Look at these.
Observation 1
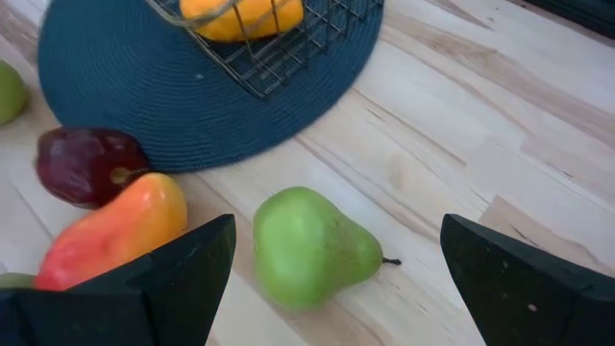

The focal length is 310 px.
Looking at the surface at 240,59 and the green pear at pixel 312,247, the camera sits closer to the green pear at pixel 312,247.
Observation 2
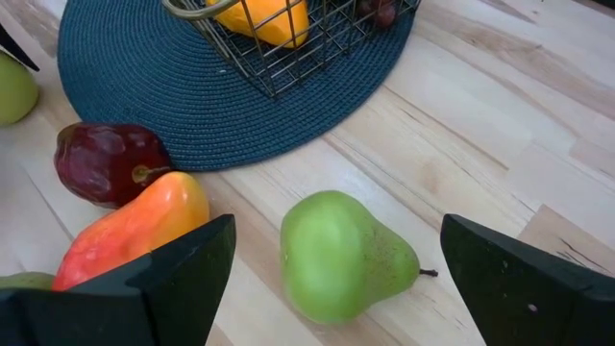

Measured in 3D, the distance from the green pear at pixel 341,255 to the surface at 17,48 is 0.354 m.
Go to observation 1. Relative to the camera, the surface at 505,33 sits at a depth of 0.280 m.
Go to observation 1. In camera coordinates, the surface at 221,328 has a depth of 0.224 m.
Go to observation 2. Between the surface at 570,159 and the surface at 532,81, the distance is 0.068 m.
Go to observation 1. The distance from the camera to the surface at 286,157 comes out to 0.264 m.
